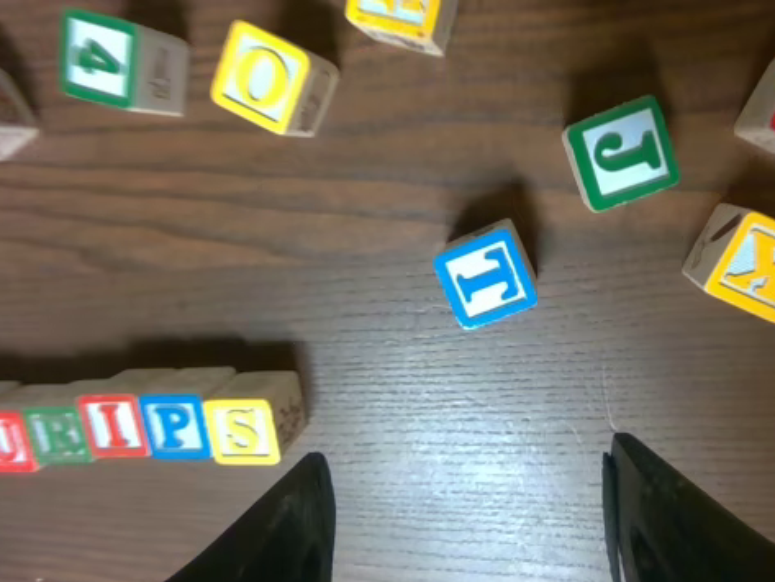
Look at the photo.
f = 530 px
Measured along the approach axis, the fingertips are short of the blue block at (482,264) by ten centimetres.
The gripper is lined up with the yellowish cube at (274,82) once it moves six centimetres to the left and six centimetres up.
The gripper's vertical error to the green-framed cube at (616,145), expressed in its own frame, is four centimetres up.
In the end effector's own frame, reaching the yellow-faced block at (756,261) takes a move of ten centimetres to the right, one centimetre up and nine centimetres forward.
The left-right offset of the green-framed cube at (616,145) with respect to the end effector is five centimetres to the right.
